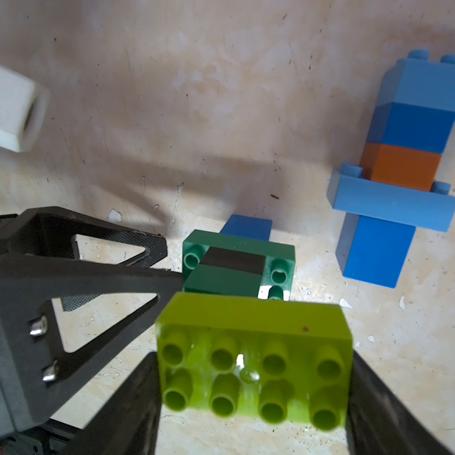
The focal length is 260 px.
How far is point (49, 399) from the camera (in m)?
0.11
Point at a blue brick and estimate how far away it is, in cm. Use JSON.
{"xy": [374, 242], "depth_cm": 15.2}
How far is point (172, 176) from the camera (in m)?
0.20
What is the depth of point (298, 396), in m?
0.08
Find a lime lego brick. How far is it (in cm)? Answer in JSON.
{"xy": [255, 357], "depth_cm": 7.9}
